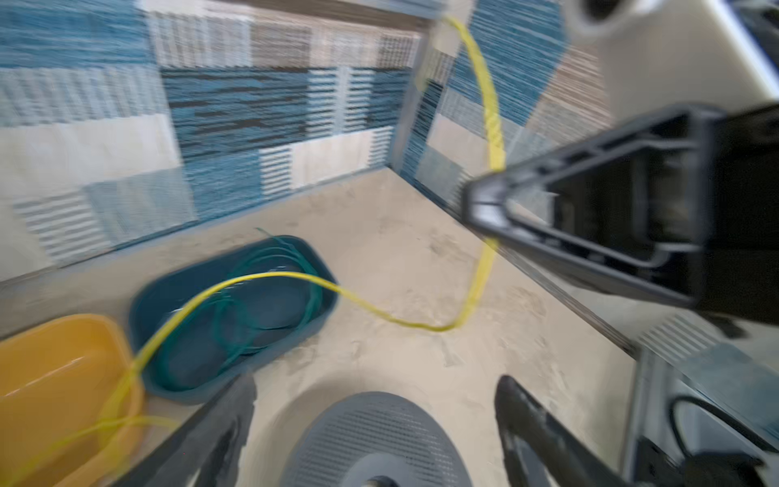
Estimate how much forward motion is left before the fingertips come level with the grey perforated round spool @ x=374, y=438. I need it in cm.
About 10.8 centimetres.
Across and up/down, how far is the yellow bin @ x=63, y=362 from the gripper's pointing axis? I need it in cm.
Move the gripper 36.4 centimetres to the left and 18.3 centimetres down.
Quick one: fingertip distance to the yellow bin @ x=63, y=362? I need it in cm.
I estimate 44.1 centimetres.
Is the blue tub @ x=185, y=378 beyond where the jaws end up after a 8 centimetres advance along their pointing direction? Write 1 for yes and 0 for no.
1
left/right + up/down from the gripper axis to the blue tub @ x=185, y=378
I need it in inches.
The alignment correction needed for the blue tub @ x=185, y=378 in the gripper's own frame is 9.2 inches to the left and 8.5 inches down.
